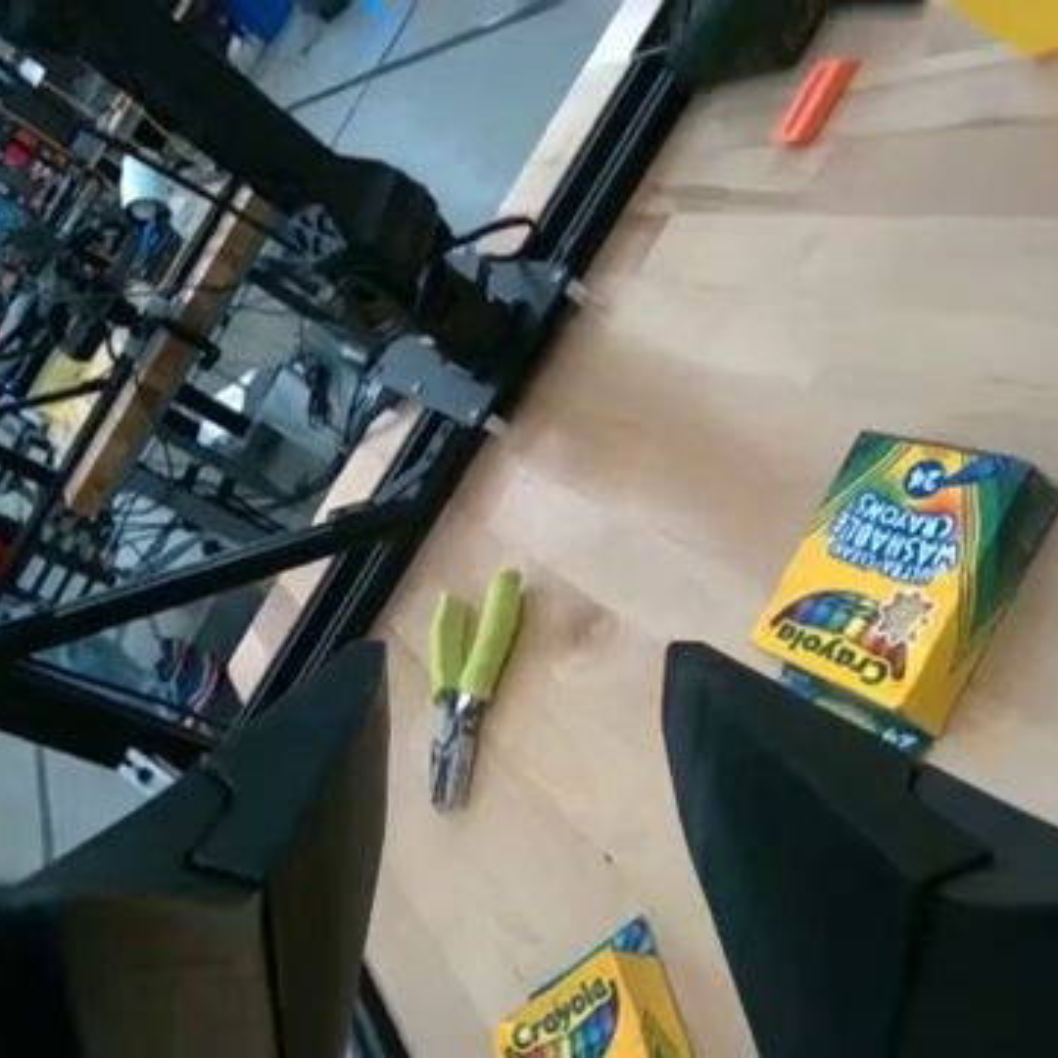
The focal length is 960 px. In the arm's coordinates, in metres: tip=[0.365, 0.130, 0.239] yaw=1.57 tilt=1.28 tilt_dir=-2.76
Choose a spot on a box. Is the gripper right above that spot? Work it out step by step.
Box: pixel (933, 524)
Going straight down, the gripper lands: right of the image
Gap right in the image ≈ -0.023 m
Gap up in the image ≈ 0.170 m
Image right, in the arm's axes = (cos(yaw), sin(yaw)) = (cos(1.57), sin(1.57)) = (0.001, 1.000)
Image up, in the arm's axes = (-sin(yaw), cos(yaw)) = (-1.000, 0.001)
Move = gap right × image right + gap up × image up = -0.023 × (0.001, 1.000) + 0.170 × (-1.000, 0.001) = (-0.170, -0.023) m
Goal = tip + move = (0.365, 0.130) + (-0.170, -0.023) = (0.195, 0.107) m
Distance to move = √((-0.170)² + (-0.023)²) = 0.172 m
Lined up (within 0.02 m)? 0.172 ≥ 0.02, so no
